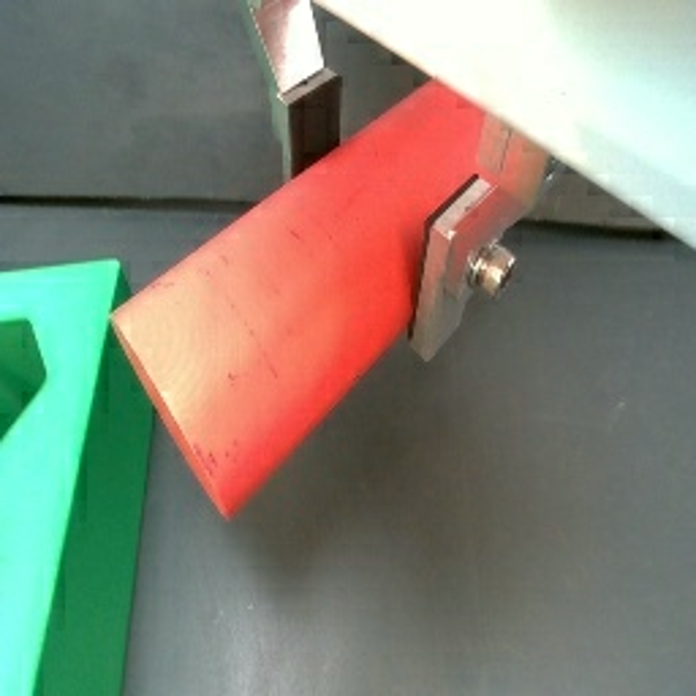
Input: How far is point (x=33, y=585) from where the picture was taken?
Output: approximately 11.4 centimetres
Input: Checking: how far is point (x=384, y=333) from point (x=401, y=618)?
Output: approximately 8.1 centimetres
Input: How far off is point (x=333, y=401) from whoever took this picture?
Output: approximately 13.0 centimetres
